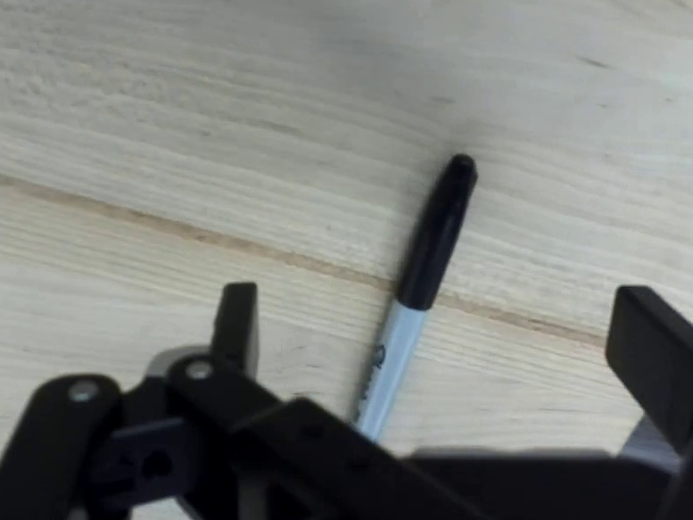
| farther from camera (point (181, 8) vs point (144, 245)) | Point (144, 245). |
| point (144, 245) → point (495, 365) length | 0.128 m. |
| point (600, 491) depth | 0.092 m. |
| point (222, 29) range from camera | 0.176 m. |
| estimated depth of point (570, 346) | 0.238 m. |
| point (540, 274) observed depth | 0.223 m. |
